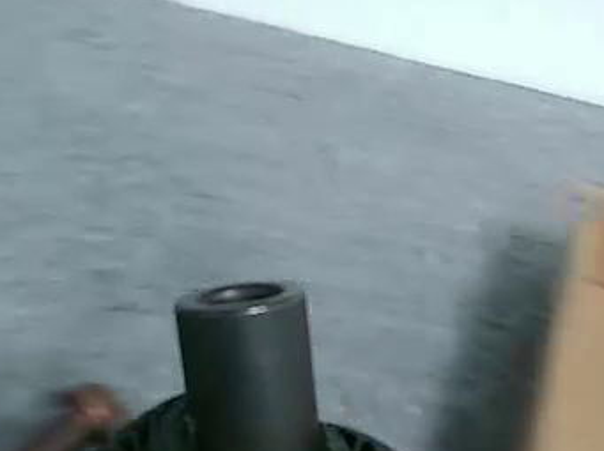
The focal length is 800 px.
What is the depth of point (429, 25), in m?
0.431
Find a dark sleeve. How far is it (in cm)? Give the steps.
Position in the image: (245, 366)
Opposite edges: (192, 423), (315, 410)
Apparent span = sqrt((315 - 192)^2 + (423 - 410)^2) = 124 px
Real span: about 1.7 cm
Distance from the camera = focal length * real span / apparent span = 800 * 1.7 / 124 = 11.0 cm
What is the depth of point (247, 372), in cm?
10.6
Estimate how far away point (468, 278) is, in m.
0.309
